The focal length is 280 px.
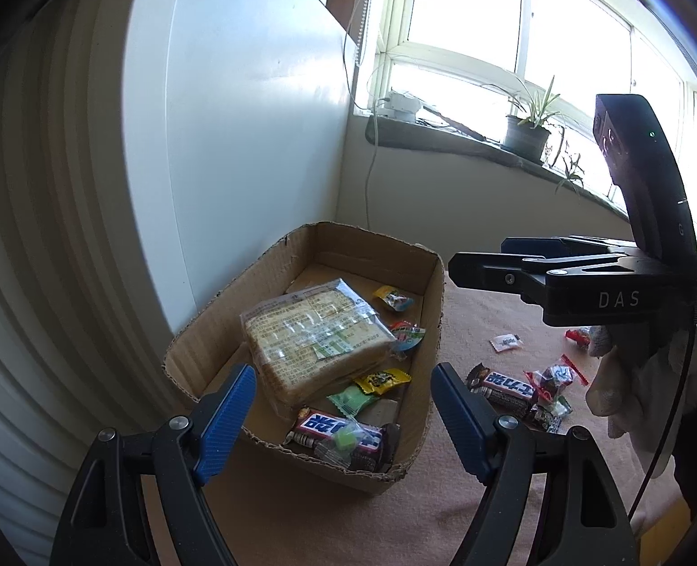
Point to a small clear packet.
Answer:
(344, 441)

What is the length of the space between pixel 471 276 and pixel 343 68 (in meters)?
0.568

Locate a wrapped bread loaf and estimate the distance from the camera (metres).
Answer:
(312,336), 0.214 metres

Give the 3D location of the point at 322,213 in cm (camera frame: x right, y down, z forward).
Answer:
(-5.8, -16.0, 61.7)

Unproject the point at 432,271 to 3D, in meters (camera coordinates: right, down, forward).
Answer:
(0.100, -0.015, 0.317)

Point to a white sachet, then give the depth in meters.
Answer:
(506,342), 0.286 meters

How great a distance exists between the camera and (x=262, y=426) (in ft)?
0.590

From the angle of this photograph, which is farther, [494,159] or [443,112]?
[443,112]

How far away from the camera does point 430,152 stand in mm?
638

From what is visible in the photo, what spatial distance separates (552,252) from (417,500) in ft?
0.668

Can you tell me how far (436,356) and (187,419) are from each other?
0.163 m

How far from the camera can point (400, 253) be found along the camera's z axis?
1.069ft

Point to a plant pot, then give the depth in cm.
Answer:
[526, 138], 57.6 cm

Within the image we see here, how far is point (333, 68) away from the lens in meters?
0.399

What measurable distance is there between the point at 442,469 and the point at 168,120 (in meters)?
0.307

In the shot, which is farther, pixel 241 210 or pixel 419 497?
pixel 241 210

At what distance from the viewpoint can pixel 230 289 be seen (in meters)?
0.217

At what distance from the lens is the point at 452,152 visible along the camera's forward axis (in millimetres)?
627

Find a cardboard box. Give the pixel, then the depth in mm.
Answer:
(432, 336), 218 mm

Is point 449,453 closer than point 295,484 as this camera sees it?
No

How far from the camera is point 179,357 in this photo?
0.162m

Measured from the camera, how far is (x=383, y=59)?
3.368 feet
